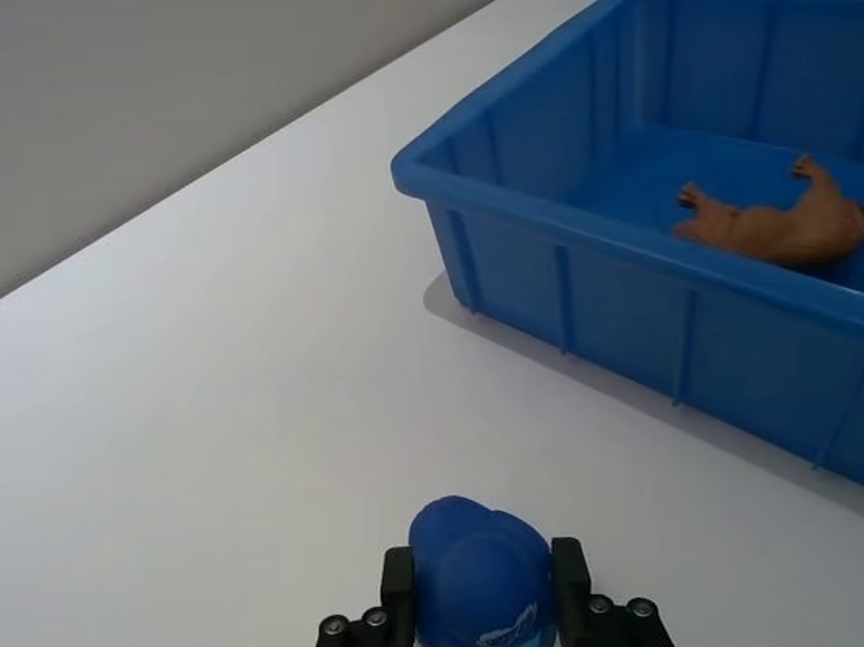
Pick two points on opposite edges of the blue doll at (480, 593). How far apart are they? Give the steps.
Actual span ~ 3.6 cm
Edges: (417, 599), (553, 587)
Span in pixels = sqrt((553 - 417)**2 + (599 - 587)**2) = 137 px
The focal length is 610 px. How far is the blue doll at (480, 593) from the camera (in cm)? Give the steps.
Distance from the camera = focal length * actual span / span in pixels = 610 * 3.6 / 137 = 16.0 cm
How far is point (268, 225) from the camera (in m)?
0.34
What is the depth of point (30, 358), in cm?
29.4
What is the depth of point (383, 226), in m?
0.31
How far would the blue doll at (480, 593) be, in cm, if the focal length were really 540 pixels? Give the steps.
Distance from the camera = focal length * actual span / span in pixels = 540 * 3.6 / 137 = 14.2 cm
